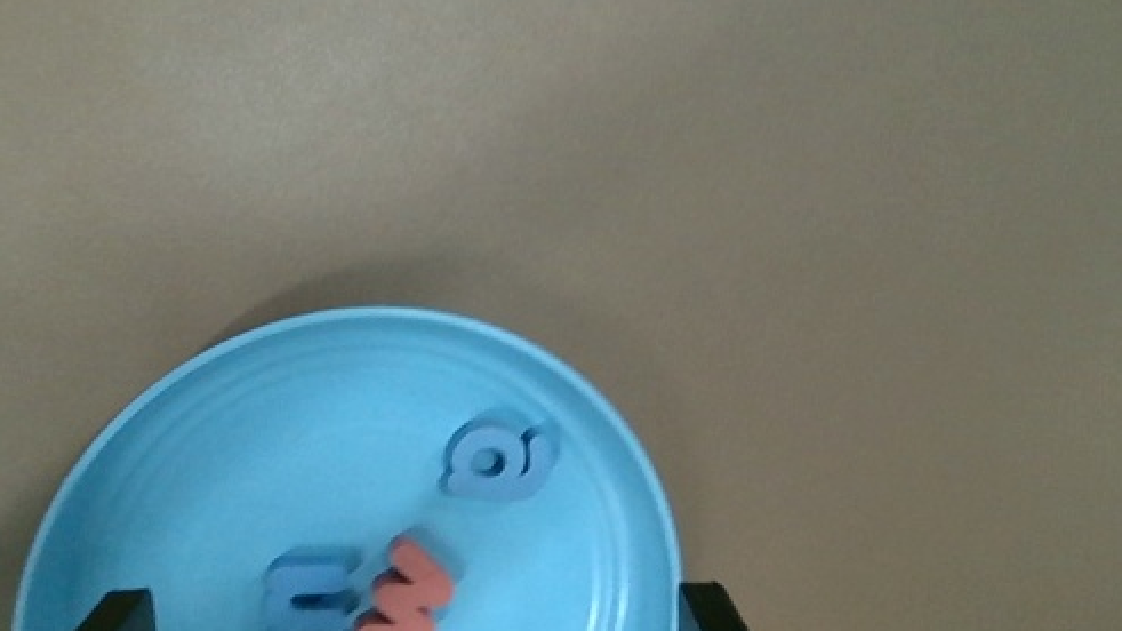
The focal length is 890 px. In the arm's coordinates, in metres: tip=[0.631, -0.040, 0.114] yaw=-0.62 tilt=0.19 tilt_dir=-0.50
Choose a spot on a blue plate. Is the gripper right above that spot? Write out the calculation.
Blue plate: pixel (298, 437)
Where the gripper would land: (368, 431)
Gap right in the picture ~ -0.022 m
Gap up in the picture ~ -0.001 m
Picture right, in the arm's axes = (cos(yaw), sin(yaw)) = (cos(-0.62), sin(-0.62)) = (0.814, -0.581)
Picture up, in the arm's axes = (-sin(yaw), cos(yaw)) = (0.581, 0.814)
Move = gap right * picture right + gap up * picture up = -0.022 * (0.814, -0.581) + (-0.001) * (0.581, 0.814) = (-0.018, 0.012) m
Goal = tip + move = (0.631, -0.040) + (-0.018, 0.012) = (0.613, -0.028) m
Distance to move = sqrt((-0.018)**2 + 0.012**2) = 0.022 m
Lined up (within 0.02 m)? 0.022 >= 0.02, so no
